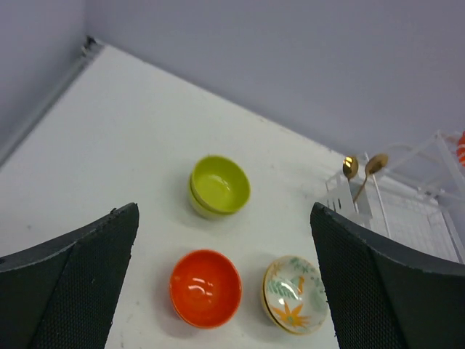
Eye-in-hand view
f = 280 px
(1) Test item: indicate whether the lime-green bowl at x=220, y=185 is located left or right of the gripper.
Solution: Relative to my fingers, the lime-green bowl at x=220, y=185 is on my left.
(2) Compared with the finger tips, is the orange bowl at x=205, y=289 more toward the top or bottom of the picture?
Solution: The orange bowl at x=205, y=289 is closer to the bottom edge than the finger tips.
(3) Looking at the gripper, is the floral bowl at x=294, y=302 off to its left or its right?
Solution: To center on the floral bowl at x=294, y=302, the arm must translate right.
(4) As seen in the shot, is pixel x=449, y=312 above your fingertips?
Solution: No.
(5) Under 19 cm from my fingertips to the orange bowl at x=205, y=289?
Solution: No.
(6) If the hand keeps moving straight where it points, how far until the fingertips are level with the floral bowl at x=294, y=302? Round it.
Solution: The axial distance from the jaws to the floral bowl at x=294, y=302 is 9 cm.
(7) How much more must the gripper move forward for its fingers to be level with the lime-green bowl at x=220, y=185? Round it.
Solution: Counting only the direction the gripper points, the lime-green bowl at x=220, y=185 is ahead of the jaw tips by 28 cm.
